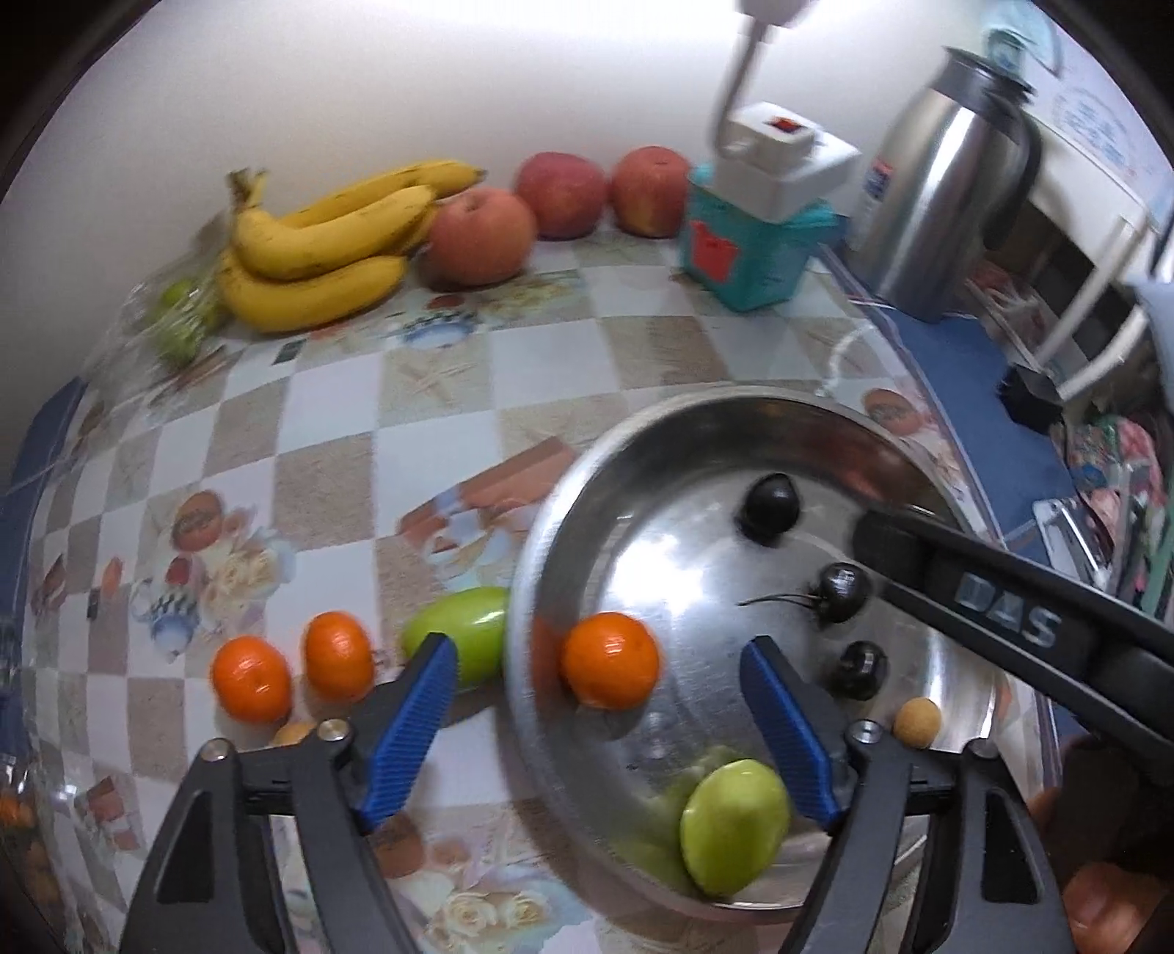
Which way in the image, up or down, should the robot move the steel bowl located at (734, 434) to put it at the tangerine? down
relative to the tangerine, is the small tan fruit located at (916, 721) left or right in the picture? right
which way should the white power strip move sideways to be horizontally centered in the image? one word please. left
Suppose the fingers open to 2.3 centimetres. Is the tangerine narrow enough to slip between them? no
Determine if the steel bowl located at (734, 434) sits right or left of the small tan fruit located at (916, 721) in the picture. left
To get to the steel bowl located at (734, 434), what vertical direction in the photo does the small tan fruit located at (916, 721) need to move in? up
